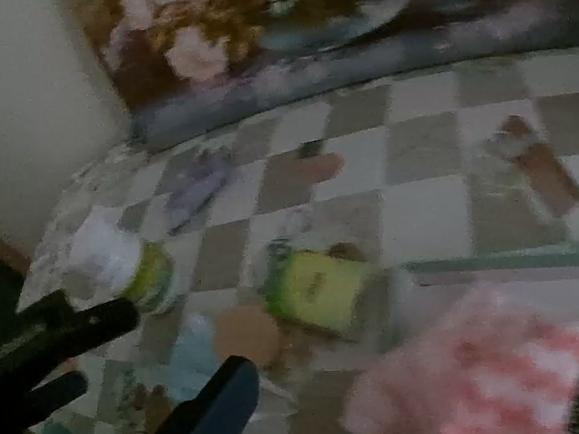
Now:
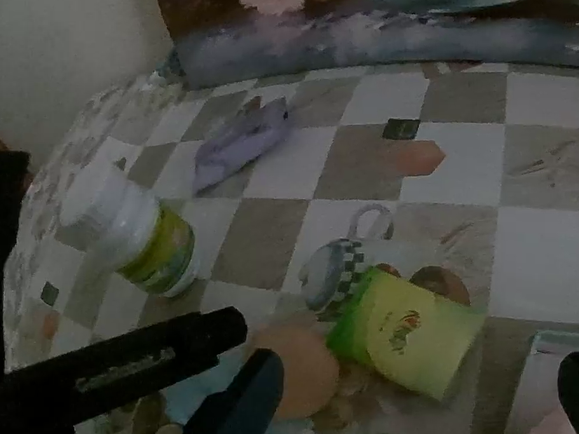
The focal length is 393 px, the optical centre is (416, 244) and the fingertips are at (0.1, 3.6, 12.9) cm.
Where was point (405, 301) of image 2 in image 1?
[313, 267]
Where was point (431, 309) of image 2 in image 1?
[333, 269]
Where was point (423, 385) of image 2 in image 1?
[333, 324]
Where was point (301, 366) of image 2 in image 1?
[252, 331]
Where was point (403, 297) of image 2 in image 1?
[312, 265]
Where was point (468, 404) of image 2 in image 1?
[373, 335]
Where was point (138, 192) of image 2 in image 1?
[124, 234]
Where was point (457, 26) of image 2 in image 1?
[345, 56]
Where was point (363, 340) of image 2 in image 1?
[290, 303]
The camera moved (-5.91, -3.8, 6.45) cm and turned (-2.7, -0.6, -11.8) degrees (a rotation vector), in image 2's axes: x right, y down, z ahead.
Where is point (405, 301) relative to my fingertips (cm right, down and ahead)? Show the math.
In image 1: (313, 267)
Lens distortion: small
With the camera's turn undone = (313, 267) rotated by (2.7, 0.6, 11.8) degrees = (317, 227)
Parallax in x = 317 - 405 = -88 px
Pixels from centre = 317 - 416 = -99 px
Depth = (focal length * move right - pixels from centre * move ahead) / parallax = (393 * (-5.91) - (-99) * 6.45) / (-88) = (-2322.63 - (-638.55)) / (-88) = -1684.08 / (-88) = 19.1 cm
Right of the camera = (x - centre x) * depth / focal length = (405 - 416) * 19.1 / 393 = -0.5 cm
Down from the camera = (y - centre y) * depth / focal length = (301 - 244) * 19.1 / 393 = 2.8 cm
Offset = (right, down, depth) - fingertips = (-0.5, 2.8, 19.1) - (0.1, 3.6, 12.9) = (-0.6, -0.8, 6.2) cm
Would closing now pinch that exact spot? no
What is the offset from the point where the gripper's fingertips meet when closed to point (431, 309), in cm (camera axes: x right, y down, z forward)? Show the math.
In image 1: (333, 269)
Lens distortion: small
With the camera's turn undone = (333, 269) rotated by (2.7, 0.6, 11.8) degrees = (336, 234)
Parallax in x = 336 - 431 = -95 px
Pixels from centre = 336 - 416 = -80 px
Depth = (focal length * move right - pixels from centre * move ahead) / parallax = (393 * (-5.91) - (-80) * 6.45) / (-95) = (-2322.63 - (-516)) / (-95) = -1806.63 / (-95) = 19.0 cm
Right of the camera = (x - centre x) * depth / focal length = (431 - 416) * 19.0 / 393 = 0.7 cm
Down from the camera = (y - centre y) * depth / focal length = (309 - 244) * 19.0 / 393 = 3.1 cm
Offset = (right, down, depth) - fingertips = (0.7, 3.1, 19.0) - (0.1, 3.6, 12.9) = (0.6, -0.5, 6.1) cm
Would closing now pinch that exact spot? no
